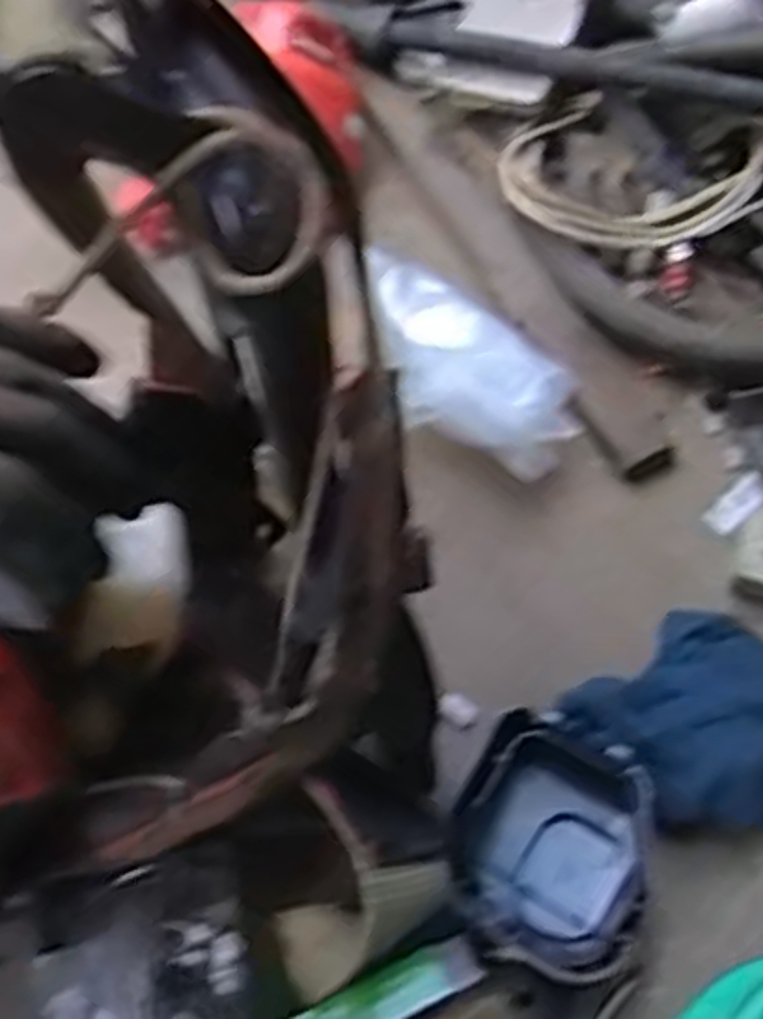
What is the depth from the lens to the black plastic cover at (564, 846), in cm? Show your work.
Opposite edges: (550, 721), (550, 977)
Real span across the line of sight ≈ 13.6 cm
Span in pixels = 977 − 721 = 256 px
Focal length ≈ 1120 px
Depth = focal length × real span ÷ span in pixels = 1120 × 13.6 ÷ 256 = 59.5 cm
